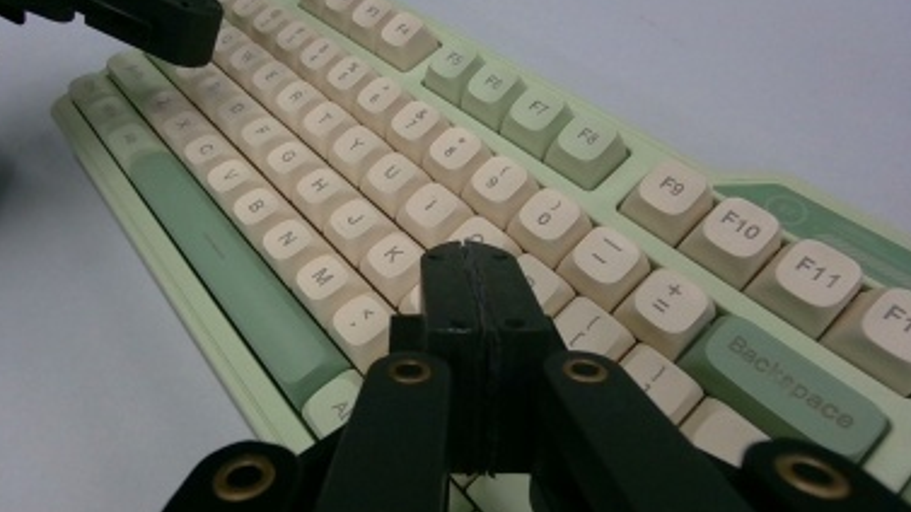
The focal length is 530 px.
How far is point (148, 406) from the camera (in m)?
0.166
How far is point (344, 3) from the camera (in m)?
0.213
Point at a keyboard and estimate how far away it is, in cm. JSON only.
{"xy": [358, 143], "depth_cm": 17.5}
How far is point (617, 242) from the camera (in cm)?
13.5
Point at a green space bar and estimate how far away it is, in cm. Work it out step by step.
Location: (288, 341)
Edge pixels: (211, 289), (256, 253)
Size in pixels = √((256 − 211)² + (289 − 253)²) = 58 px
True size ≈ 1.7 cm
Depth = focal length × true size / size in pixels = 530 × 1.7 / 58 = 15.5 cm
